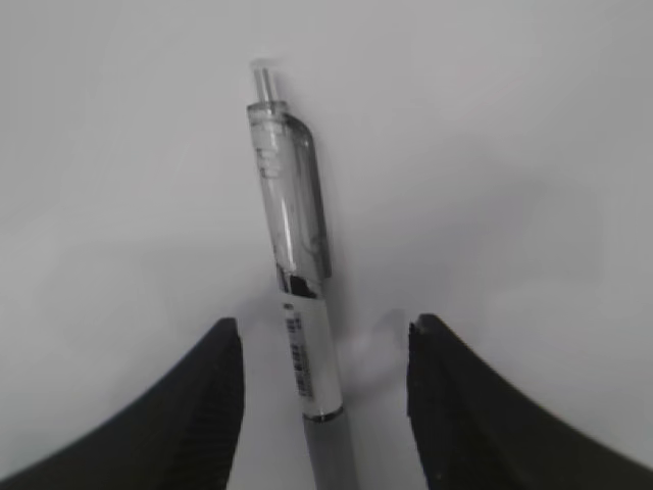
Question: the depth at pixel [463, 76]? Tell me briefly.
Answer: Maybe 134 mm.

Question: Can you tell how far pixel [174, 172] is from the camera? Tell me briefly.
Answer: Looks like 145 mm.

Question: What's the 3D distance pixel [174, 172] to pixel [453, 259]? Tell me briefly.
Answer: About 83 mm, straight-line.

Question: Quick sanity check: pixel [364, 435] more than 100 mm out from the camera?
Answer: yep

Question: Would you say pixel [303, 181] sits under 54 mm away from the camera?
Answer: nope

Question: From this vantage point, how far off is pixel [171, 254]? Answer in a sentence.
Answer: Pixel [171, 254] sits about 147 mm away.

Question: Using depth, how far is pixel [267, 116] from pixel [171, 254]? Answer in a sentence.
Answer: My estimate is 50 mm.

